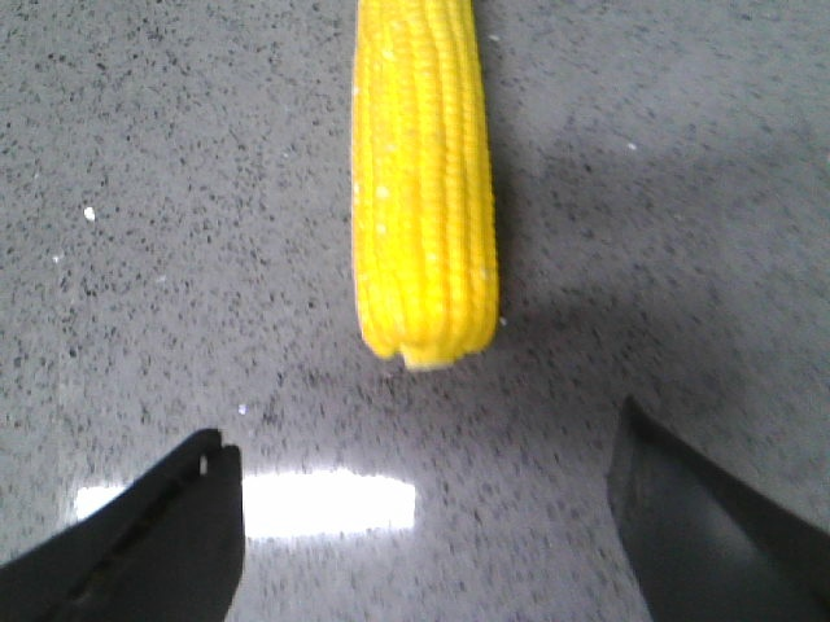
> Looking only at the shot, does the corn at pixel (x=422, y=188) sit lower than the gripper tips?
No
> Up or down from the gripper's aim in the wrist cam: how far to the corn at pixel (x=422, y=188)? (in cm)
Up by 3.0 centimetres
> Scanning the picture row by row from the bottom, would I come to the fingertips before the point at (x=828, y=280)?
Yes
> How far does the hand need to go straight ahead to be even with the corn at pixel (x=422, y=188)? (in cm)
Around 11.3 centimetres
